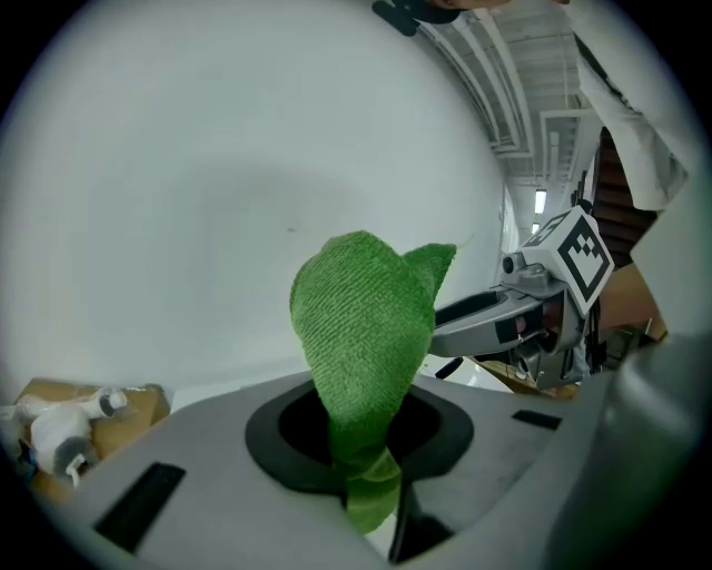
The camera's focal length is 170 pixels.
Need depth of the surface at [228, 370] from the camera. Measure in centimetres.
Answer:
36.6 cm
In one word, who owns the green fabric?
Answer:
Unknown
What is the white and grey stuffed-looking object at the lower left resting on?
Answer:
It is resting on a brown cardboard-like surface.
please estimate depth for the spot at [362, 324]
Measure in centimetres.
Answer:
5.4 cm
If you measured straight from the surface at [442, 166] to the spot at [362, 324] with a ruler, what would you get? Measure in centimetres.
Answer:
105.0 cm
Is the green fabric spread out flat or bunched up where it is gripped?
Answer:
It is bunched up where it is gripped.
